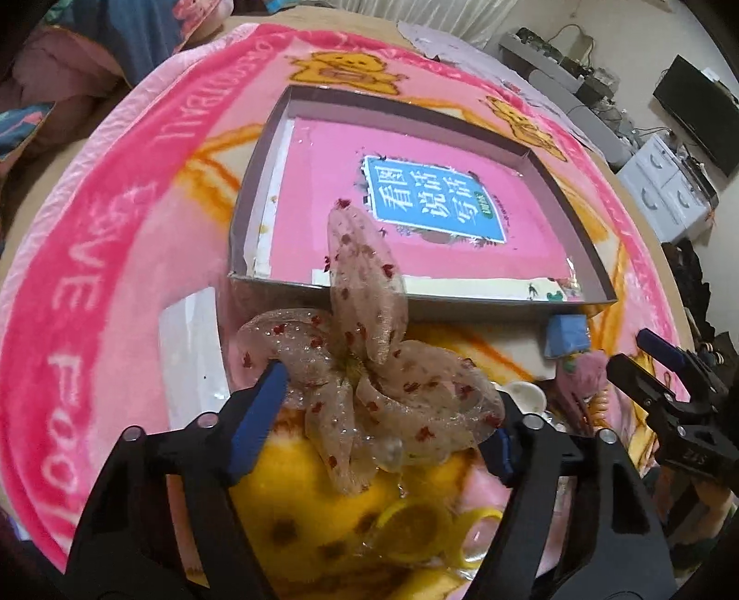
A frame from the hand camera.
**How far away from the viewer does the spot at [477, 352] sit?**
0.167 m

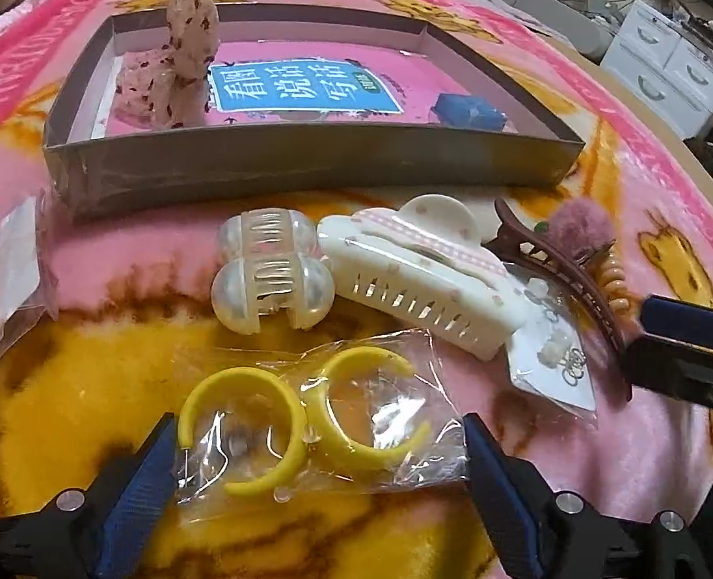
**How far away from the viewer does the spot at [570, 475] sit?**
0.125 m

